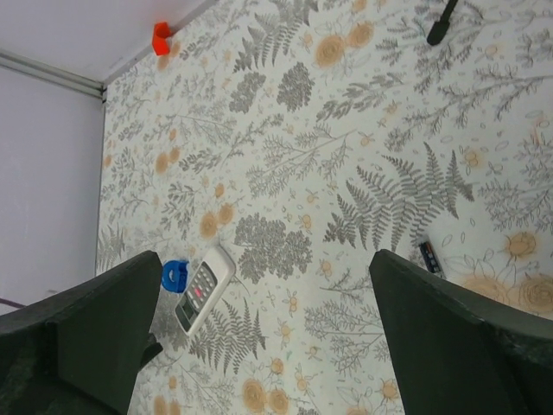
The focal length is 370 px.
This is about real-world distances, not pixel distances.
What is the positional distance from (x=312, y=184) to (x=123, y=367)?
0.346 m

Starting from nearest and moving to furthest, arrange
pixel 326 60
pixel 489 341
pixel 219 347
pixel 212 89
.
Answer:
pixel 489 341 < pixel 326 60 < pixel 219 347 < pixel 212 89

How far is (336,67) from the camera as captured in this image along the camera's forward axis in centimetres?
43.4

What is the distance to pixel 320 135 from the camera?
437mm

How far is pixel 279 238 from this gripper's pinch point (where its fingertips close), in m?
0.311

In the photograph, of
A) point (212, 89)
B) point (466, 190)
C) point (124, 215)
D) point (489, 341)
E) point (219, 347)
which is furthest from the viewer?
point (124, 215)

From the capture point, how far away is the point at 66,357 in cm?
7.9

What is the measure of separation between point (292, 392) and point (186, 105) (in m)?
0.468

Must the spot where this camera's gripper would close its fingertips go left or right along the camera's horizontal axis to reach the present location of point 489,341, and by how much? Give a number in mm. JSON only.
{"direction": "right", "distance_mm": 44}

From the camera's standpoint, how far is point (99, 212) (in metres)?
0.805

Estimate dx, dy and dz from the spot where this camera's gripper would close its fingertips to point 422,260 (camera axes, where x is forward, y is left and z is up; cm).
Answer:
(19.5, -13.8, -2.9)

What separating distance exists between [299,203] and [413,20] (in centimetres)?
22.5

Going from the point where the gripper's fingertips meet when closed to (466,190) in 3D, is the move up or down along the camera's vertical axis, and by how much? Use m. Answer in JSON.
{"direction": "up", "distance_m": 0.035}

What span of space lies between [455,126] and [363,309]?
0.194 metres

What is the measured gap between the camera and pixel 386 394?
0.350 meters

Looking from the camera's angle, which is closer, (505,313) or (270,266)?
(505,313)

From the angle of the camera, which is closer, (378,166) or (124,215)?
(378,166)

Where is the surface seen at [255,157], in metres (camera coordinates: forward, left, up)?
(0.504, 0.029, 0.067)

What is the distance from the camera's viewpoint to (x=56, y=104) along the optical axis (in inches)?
33.90

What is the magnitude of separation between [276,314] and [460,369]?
38.0 cm

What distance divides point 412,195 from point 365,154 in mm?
68

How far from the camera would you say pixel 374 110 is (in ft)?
1.294

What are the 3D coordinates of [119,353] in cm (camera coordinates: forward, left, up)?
(10.7, 4.6, -4.2)

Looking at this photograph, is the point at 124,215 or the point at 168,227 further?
the point at 124,215

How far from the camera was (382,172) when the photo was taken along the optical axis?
38.1 centimetres

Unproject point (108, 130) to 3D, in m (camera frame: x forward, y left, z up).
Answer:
(0.825, 0.375, 0.171)

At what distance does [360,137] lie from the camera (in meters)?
0.402
